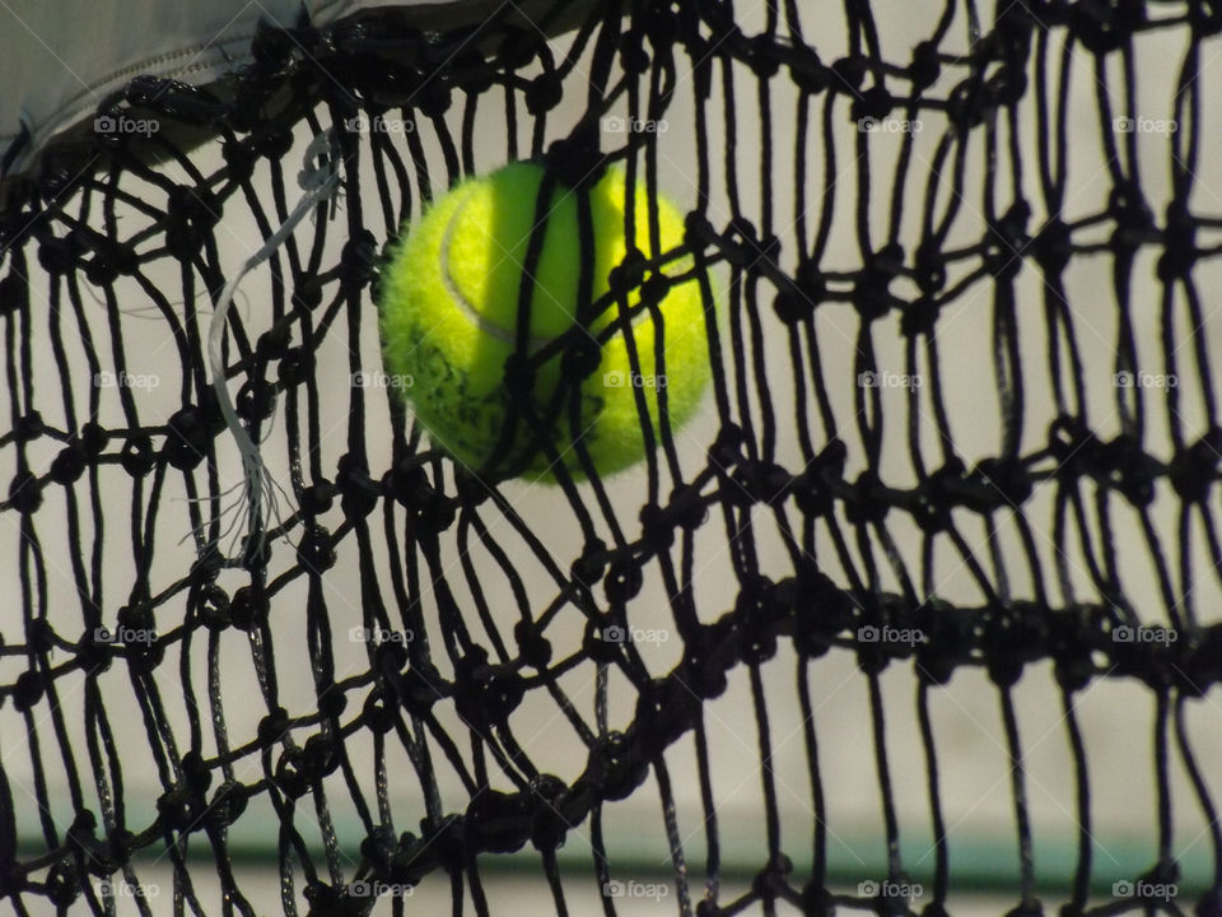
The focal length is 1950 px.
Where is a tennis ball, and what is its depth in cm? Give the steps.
Location: (483, 320)
Edge pixels: (386, 266), (707, 383)
Size in the image = sqrt((707 - 386)^2 + (383 - 266)^2) = 342 px
Actual size ≈ 6.7 cm
Depth = focal length * actual size / size in the image = 1950 * 6.7 / 342 = 38.2 cm
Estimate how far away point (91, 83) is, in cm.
43.1
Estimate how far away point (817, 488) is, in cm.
36.7
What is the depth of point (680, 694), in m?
0.363
